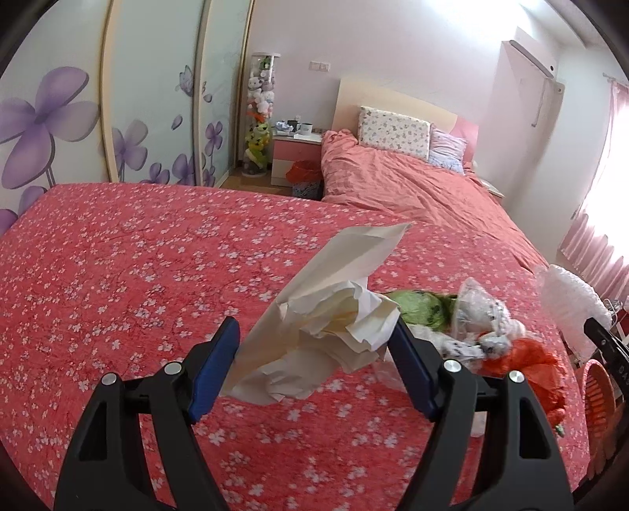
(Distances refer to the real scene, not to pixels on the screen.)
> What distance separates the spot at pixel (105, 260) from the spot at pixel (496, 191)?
Close to 292.4 centimeters.
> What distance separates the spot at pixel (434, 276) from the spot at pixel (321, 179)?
It comes to 162.5 centimeters.
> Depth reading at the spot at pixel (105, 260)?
It's roughly 22.4 centimeters from the lens.
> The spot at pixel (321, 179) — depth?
180.3 centimeters.
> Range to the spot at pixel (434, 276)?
I'd estimate 30.8 centimeters.
